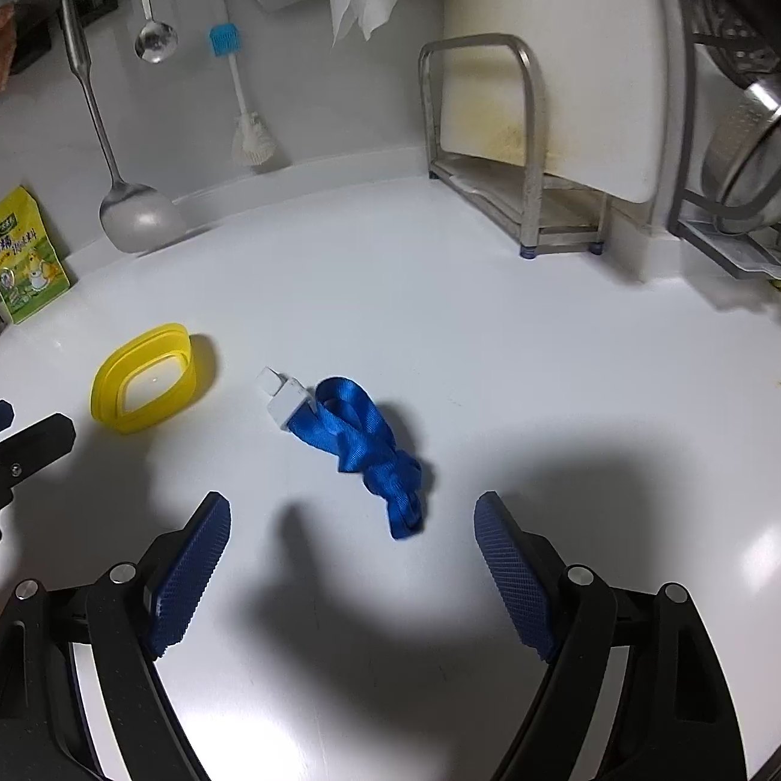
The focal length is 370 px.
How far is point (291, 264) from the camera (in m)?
0.267
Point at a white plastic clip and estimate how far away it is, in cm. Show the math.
Pixel: (285, 392)
Endpoints: (268, 404), (296, 379)
Size in pixels = √((296 − 268)² + (404 − 379)²) = 38 px
Physical size ≈ 1.8 cm
Depth = focal length × physical size / size in pixels = 370 × 1.8 / 38 = 17.5 cm
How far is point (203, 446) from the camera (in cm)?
16.9
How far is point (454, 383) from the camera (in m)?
0.170
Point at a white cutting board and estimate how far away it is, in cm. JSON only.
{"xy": [608, 158], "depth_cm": 12.5}
